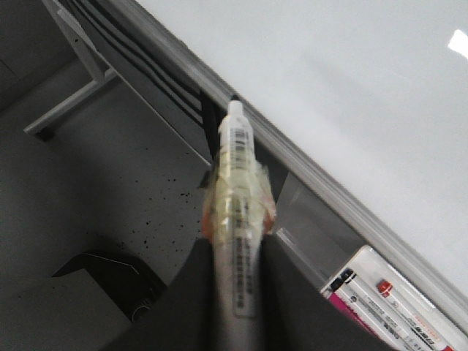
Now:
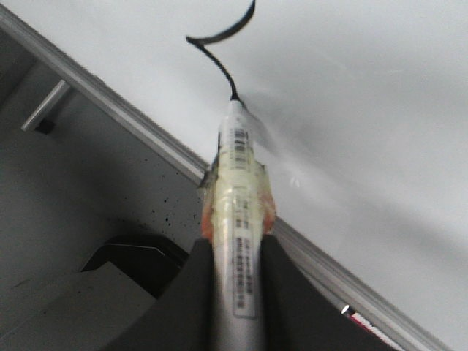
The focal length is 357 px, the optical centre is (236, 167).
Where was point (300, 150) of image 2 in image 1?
[333, 93]
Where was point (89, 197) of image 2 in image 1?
[72, 208]
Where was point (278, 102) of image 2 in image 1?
[325, 56]
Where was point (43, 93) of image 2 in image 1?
[50, 105]
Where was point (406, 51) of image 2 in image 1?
[416, 18]
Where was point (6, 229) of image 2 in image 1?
out of view
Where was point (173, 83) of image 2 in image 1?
[245, 44]
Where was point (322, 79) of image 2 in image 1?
[360, 37]
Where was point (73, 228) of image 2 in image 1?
[49, 236]
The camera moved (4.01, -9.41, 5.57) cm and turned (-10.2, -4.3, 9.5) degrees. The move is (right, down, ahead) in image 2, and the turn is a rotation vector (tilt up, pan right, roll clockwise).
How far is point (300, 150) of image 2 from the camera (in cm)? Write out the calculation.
In image 1: (333, 93)
Lens distortion: small
With the camera's turn undone = (333, 93) rotated by (10.2, 4.3, -9.5) degrees = (349, 2)
Disparity in y = 2 - 150 = -148 px
Pixels from centre = 2 - 167 = -165 px
Depth = (focal length * move down - pixels from centre * move ahead) / disparity = (357 * (-9.41) - (-165) * 5.57) / (-148) = (-3359.37 - (-919.05)) / (-148) = -2440.32 / (-148) = 16.5 cm
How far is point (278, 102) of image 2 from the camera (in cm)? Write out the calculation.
In image 1: (325, 56)
Lens distortion: small
With the camera's turn undone = (325, 56) rotated by (10.2, 4.3, -9.5) degrees = (335, -39)
Disparity in y = -39 - 102 = -141 px
Pixels from centre = -39 - 167 = -206 px
Depth = (focal length * move down - pixels from centre * move ahead) / disparity = (357 * (-9.41) - (-206) * 5.57) / (-141) = (-3359.37 - (-1147.42)) / (-141) = -2211.95 / (-141) = 15.7 cm
